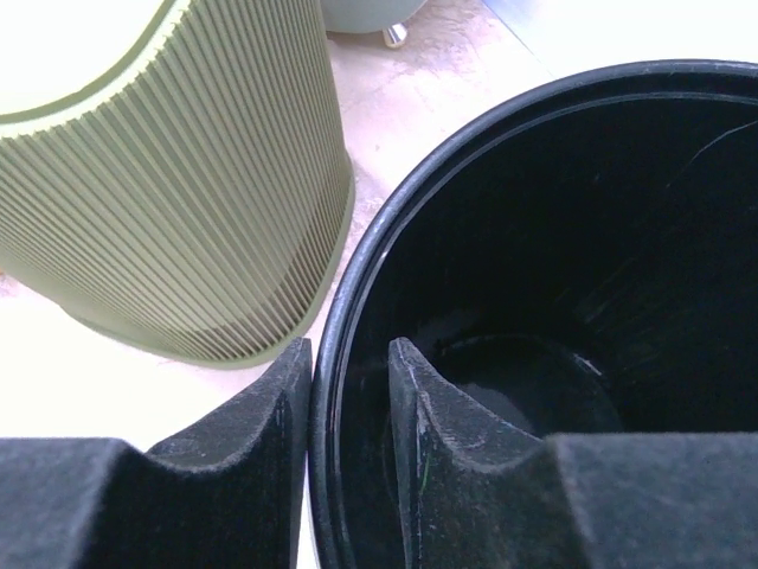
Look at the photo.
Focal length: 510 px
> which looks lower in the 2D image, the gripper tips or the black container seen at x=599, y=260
the gripper tips
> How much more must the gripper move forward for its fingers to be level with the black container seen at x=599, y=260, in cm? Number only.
6.2
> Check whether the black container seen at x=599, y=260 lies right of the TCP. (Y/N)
Y
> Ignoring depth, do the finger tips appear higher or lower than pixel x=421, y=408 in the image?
higher
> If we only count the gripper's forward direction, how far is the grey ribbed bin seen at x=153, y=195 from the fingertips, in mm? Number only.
65
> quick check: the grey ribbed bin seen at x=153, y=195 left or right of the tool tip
left
